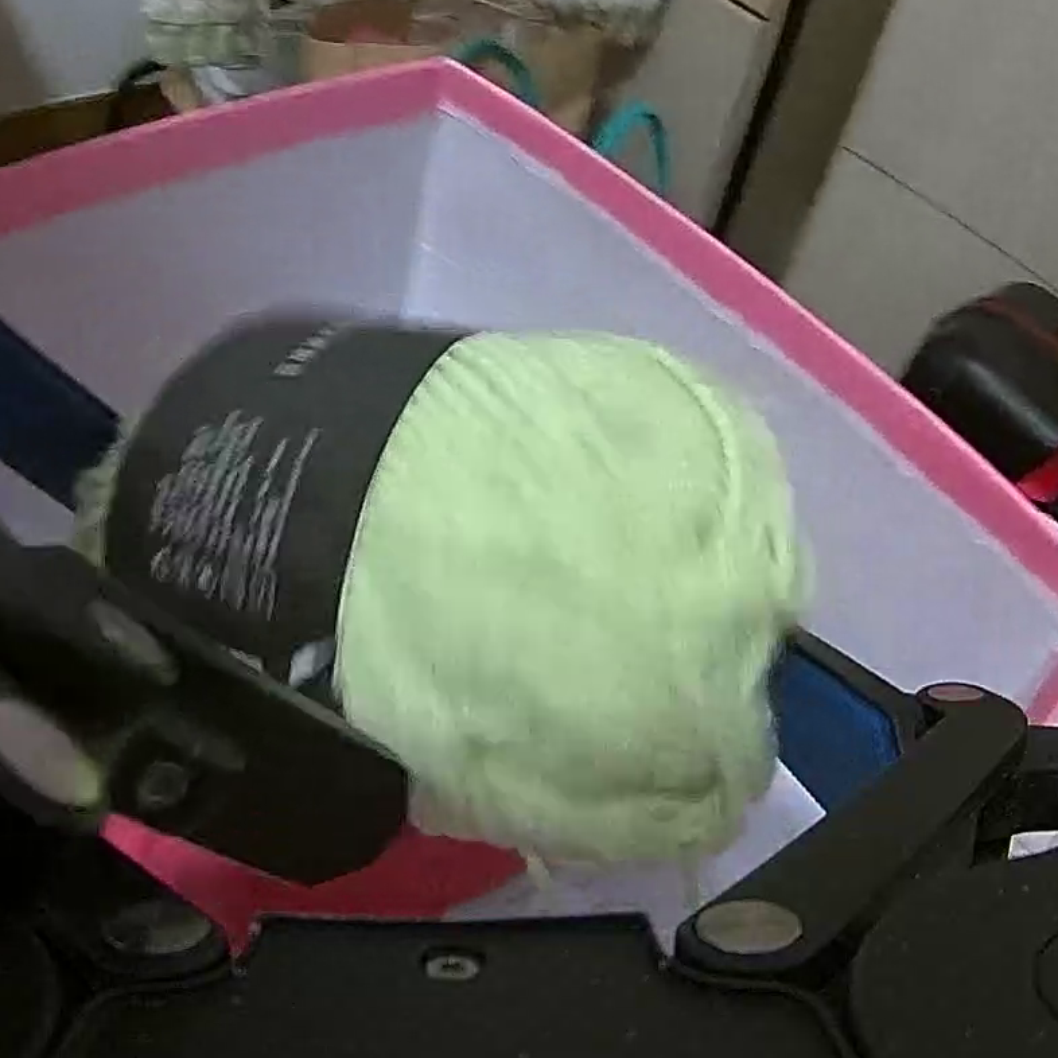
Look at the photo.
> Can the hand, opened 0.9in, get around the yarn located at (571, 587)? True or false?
false
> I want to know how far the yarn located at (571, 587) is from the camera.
around 0.108m
